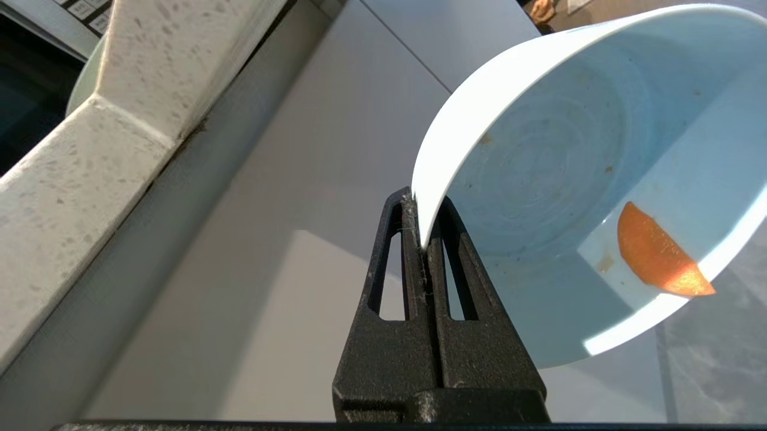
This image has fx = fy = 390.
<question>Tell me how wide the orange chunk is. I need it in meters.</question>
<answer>~0.020 metres.</answer>
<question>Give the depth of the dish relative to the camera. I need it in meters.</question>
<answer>~0.168 metres.</answer>
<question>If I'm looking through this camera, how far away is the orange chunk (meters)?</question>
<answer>~0.160 metres.</answer>
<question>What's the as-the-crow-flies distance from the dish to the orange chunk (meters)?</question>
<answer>~0.053 metres.</answer>
